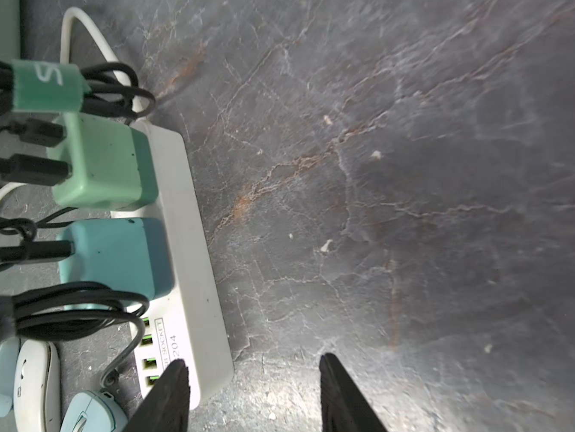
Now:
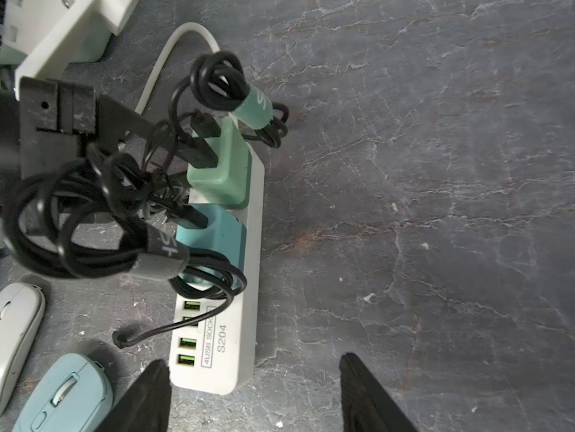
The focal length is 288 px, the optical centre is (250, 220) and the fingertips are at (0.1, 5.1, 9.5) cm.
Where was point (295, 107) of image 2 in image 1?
[192, 49]
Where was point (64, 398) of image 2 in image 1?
out of view
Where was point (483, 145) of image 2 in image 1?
out of view
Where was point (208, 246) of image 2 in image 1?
[79, 275]
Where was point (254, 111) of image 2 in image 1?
[49, 94]
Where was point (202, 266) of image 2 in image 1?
[57, 306]
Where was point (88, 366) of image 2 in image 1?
[92, 402]
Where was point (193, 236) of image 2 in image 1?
[67, 267]
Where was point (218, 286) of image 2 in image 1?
[109, 317]
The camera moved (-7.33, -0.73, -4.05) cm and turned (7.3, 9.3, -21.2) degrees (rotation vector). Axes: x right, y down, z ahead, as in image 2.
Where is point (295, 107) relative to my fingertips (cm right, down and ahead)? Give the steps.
In image 1: (192, 49)
Lens distortion: small
With the camera's turn undone = (192, 49) rotated by (-7.3, -9.3, 21.2) degrees = (206, 74)
Parallax in x = 206 - 295 = -89 px
Pixels from centre = 206 - 250 = -44 px
Depth = (focal length * move right - pixels from centre * move ahead) / parallax = (288 * (-7.33) - (-44) * (-4.05)) / (-89) = (-2111.04 - 178.2) / (-89) = -2289.24 / (-89) = 25.7 cm
Right of the camera ≈ 4.0 cm
Down from the camera ≈ -9.4 cm
Offset = (right, down, depth) - fingertips = (4.0, -9.4, 25.7) - (0.1, 5.1, 9.5) = (3.9, -14.5, 16.2) cm
Is that point where the fingertips would close? no
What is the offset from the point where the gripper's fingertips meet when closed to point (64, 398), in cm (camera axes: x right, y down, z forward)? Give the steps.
In image 1: out of view, so can't triangulate
Depth ≈ 20.9 cm
Right of the camera ≈ -13.6 cm
Down from the camera ≈ 12.1 cm
Offset = (right, down, depth) - fingertips = (-13.6, 12.1, 20.9) - (0.1, 5.1, 9.5) = (-13.7, 7.0, 11.4) cm
Is that point where the fingertips would close? no
